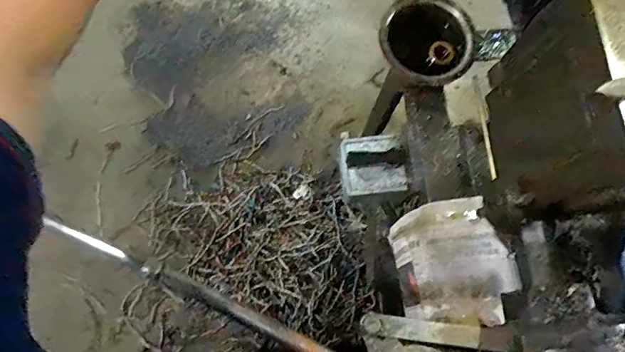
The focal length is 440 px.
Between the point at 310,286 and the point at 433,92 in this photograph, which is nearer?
the point at 433,92

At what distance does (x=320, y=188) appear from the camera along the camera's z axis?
1.31m

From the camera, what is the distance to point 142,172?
140.4 centimetres

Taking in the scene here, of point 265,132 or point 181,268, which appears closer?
point 181,268

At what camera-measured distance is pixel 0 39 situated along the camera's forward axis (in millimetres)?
553

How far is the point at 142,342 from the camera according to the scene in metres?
1.22

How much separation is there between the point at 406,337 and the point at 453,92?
38.4 cm

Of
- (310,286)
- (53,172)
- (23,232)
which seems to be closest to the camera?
(23,232)

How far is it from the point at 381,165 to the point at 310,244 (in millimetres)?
573

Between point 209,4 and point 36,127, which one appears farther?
point 209,4

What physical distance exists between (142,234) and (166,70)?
53.2cm

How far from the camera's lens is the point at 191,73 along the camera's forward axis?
1.44 m

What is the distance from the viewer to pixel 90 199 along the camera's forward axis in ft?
4.61

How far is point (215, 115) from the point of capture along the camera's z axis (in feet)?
4.68

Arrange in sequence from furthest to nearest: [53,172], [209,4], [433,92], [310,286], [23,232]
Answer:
[209,4], [53,172], [310,286], [433,92], [23,232]

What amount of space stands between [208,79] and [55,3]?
0.95m

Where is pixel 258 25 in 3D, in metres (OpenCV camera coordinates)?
(-0.184, -0.515, 1.514)

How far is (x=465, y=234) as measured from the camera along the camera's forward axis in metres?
0.58

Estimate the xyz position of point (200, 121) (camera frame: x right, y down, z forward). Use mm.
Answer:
(-359, -174, 1416)

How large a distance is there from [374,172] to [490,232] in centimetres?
19.0

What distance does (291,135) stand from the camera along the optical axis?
4.602 ft

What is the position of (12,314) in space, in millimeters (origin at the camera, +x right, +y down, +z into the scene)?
(-239, 110, 352)

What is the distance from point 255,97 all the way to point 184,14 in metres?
0.38
